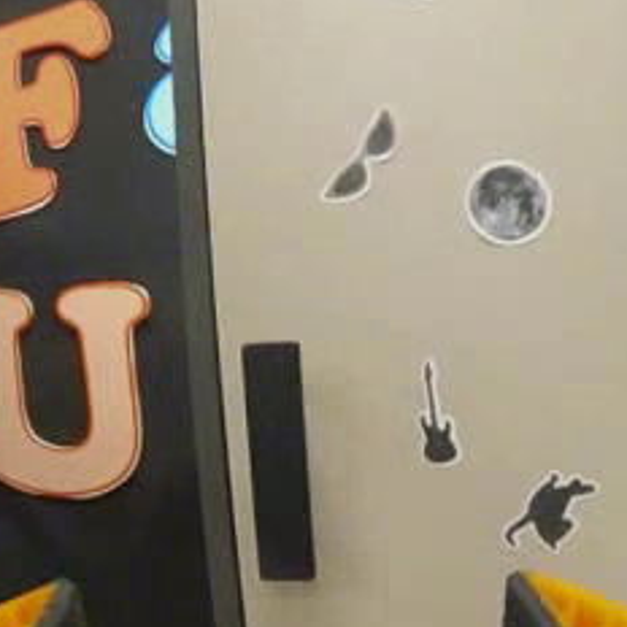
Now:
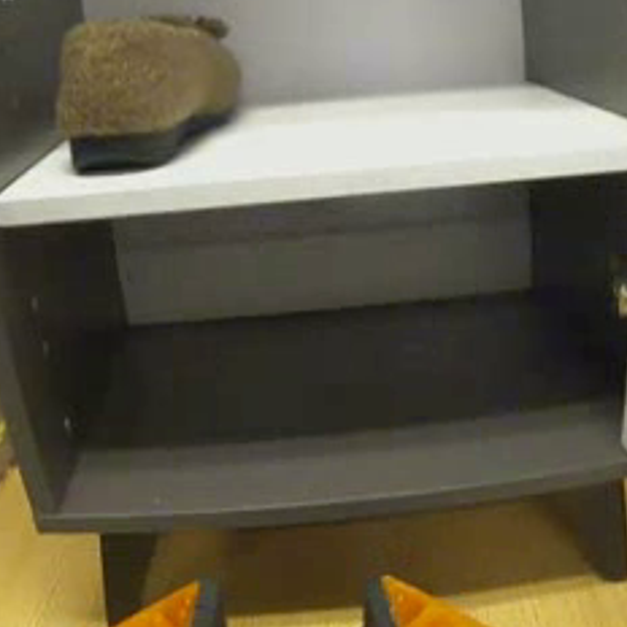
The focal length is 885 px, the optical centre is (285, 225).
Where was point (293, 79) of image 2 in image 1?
hidden
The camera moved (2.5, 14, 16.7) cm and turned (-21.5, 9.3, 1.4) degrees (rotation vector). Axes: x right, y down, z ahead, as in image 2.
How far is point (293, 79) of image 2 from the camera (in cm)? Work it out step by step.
Match in image 1: hidden, so can't triangulate
Depth ≈ 65.7 cm
